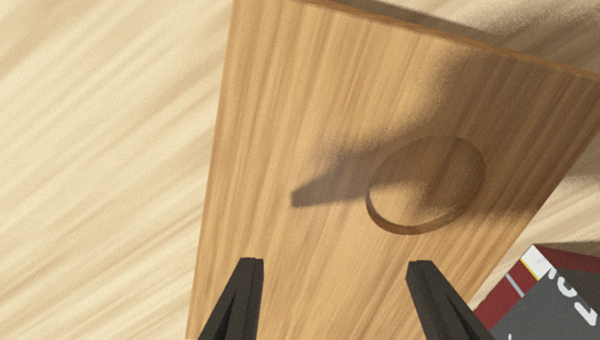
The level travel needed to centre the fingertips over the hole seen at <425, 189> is 1.5 inches.
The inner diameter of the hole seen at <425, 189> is 1.6 inches.
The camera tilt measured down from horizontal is 56°.
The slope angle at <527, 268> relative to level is 90°.
